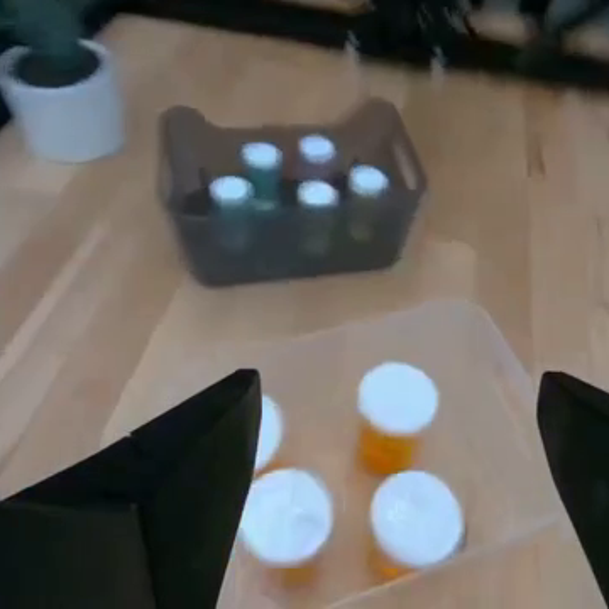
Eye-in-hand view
(1) Sorting by position in the frame with the highest in the image listed first, which of the white cap at (416, 515) or the bottle at (398, 389) comes first?
1) the white cap
2) the bottle
Solution: 2
(2) If you slide a card upward over the picture from the bottom, which of the white cap at (416, 515) or the bottle at (398, 389) disappears later?
1) the white cap
2) the bottle
Solution: 2
